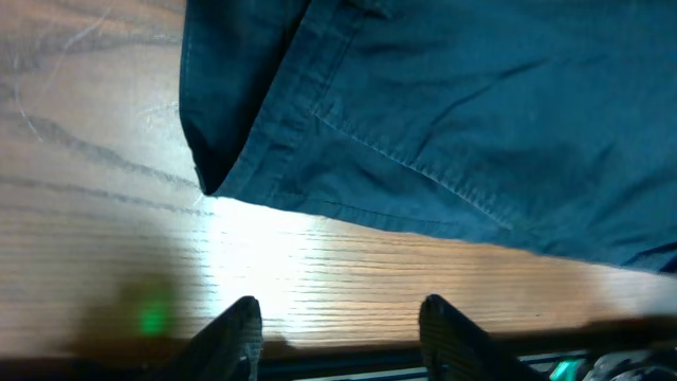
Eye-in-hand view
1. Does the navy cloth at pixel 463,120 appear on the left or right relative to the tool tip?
right
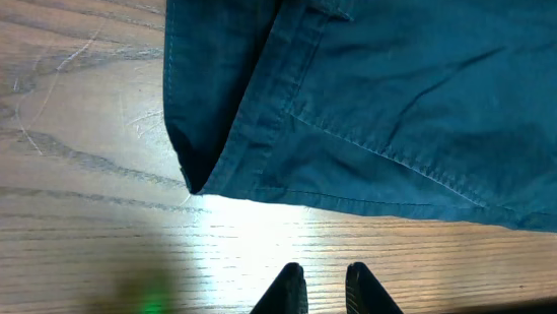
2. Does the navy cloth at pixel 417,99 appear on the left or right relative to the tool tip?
right
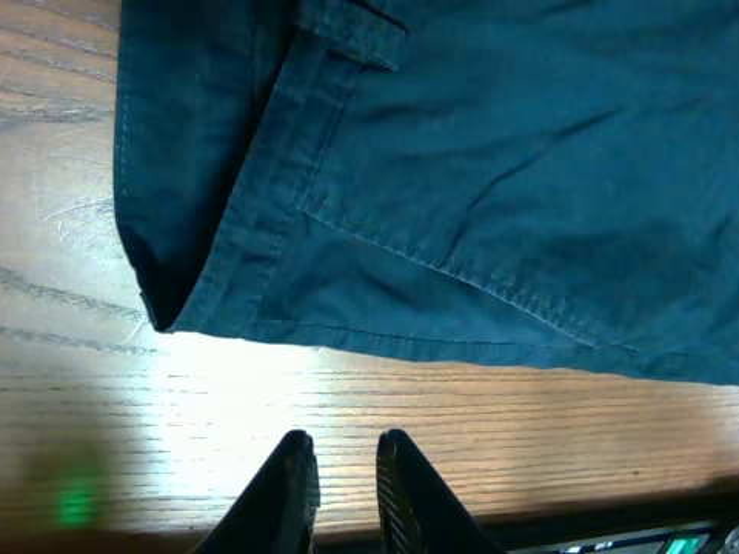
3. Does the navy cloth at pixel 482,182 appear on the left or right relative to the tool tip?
right
